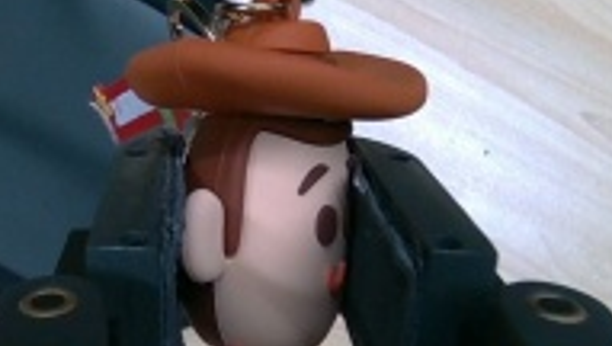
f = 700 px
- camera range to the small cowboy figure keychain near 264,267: 9.2 cm.
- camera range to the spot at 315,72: 8.8 cm.
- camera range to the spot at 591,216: 34.5 cm.
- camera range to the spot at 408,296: 8.0 cm.
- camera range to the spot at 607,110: 35.4 cm.
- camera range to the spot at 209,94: 9.0 cm.
